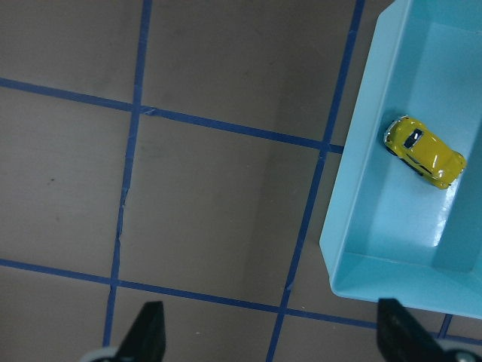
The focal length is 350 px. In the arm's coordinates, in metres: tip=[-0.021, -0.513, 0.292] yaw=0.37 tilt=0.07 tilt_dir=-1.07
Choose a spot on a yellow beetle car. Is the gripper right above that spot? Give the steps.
Yellow beetle car: at (409, 139)
Where the gripper would land: (249, 184)
Gap right in the picture ≈ 0.185 m
Gap up in the picture ≈ 0.055 m
Picture right, in the arm's axes = (cos(yaw), sin(yaw)) = (cos(0.37), sin(0.37)) = (0.932, 0.362)
Picture up, in the arm's axes = (-sin(yaw), cos(yaw)) = (-0.362, 0.932)
Move = gap right × picture right + gap up × picture up = 0.185 × (0.932, 0.362) + 0.055 × (-0.362, 0.932) = (0.153, 0.118) m
Target = tip + move = (-0.021, -0.513) + (0.153, 0.118) = (0.132, -0.395) m
Distance to move = √(0.153² + 0.118²) = 0.193 m
Lined up (within 0.02 m)? 0.193 ≥ 0.02, so no
